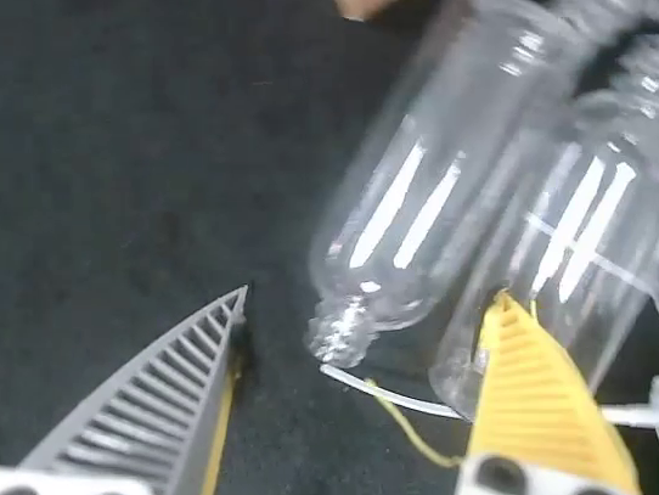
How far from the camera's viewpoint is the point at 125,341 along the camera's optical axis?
0.730 feet

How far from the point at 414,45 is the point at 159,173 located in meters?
0.106

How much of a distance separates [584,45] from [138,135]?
6.33 inches

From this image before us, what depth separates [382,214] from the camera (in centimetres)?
19.1

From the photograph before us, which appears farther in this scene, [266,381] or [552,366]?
[266,381]

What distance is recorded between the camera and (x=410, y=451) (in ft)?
0.670

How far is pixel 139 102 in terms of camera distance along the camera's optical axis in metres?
0.210

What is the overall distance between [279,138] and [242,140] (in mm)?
14

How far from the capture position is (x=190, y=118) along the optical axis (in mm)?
207

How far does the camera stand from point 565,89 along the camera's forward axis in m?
0.179

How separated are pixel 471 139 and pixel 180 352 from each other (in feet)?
0.399

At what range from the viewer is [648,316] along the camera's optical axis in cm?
18.3

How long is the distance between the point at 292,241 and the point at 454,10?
9.7 cm

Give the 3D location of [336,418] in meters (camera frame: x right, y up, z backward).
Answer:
(0.002, -0.064, -0.209)

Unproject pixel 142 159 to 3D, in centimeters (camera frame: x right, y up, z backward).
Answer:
(-7.3, 3.4, -21.2)

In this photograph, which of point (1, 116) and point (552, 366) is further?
point (1, 116)

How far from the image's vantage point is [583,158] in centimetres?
17.9

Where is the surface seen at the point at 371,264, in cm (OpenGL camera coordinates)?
(1.5, -0.6, -19.3)

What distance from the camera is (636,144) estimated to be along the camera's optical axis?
17.5 centimetres

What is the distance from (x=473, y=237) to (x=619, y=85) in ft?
0.218
